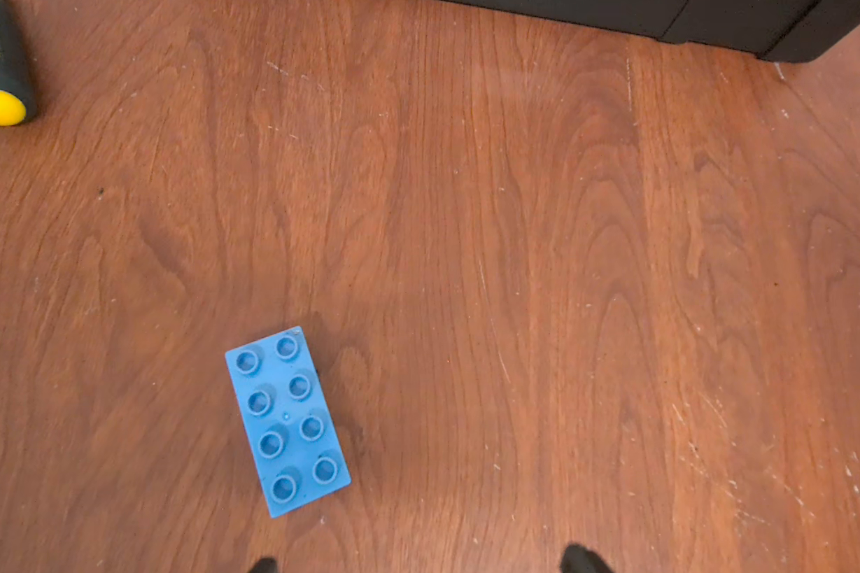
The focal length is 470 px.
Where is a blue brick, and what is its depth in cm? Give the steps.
Location: (276, 381)
Opposite edges: (246, 435), (327, 408)
Size in pixels = sqrt((327 - 246)^2 + (435 - 408)^2) = 85 px
Physical size ≈ 3.1 cm
Distance from the camera = focal length * physical size / size in pixels = 470 * 3.1 / 85 = 17.1 cm
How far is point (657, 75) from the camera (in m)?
0.279
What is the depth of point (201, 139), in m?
0.230
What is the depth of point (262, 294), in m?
0.213
